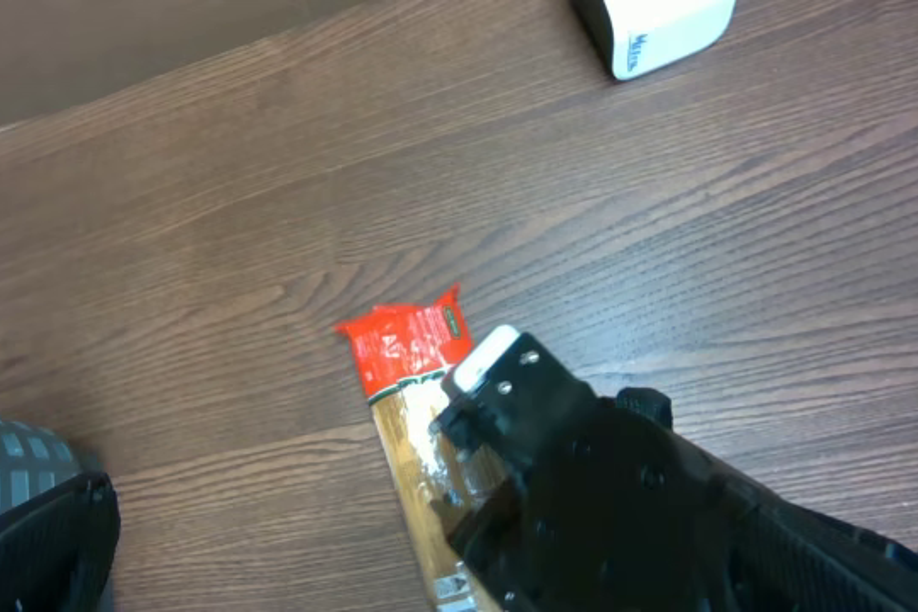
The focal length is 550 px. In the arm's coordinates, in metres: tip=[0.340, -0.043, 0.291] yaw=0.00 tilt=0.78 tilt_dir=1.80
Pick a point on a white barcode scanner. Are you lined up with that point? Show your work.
White barcode scanner: pixel (646, 33)
Going straight down, the gripper lands at: (490, 485)
Error right in the picture: about 0.125 m
Error up in the picture: about 0.308 m
Picture right, in the arm's axes = (cos(yaw), sin(yaw)) = (cos(0.00), sin(0.00)) = (1.000, 0.000)
Picture up, in the arm's axes = (-sin(yaw), cos(yaw)) = (0.000, 1.000)
Move = error right * picture right + error up * picture up = 0.125 * (1.000, 0.000) + 0.308 * (0.000, 1.000) = (0.125, 0.308) m
Target = tip + move = (0.340, -0.043) + (0.125, 0.308) = (0.465, 0.265) m
Distance to move = sqrt(0.125^2 + 0.308^2) = 0.332 m
Lined up (within 0.02 m)? 0.332 >= 0.02, so no
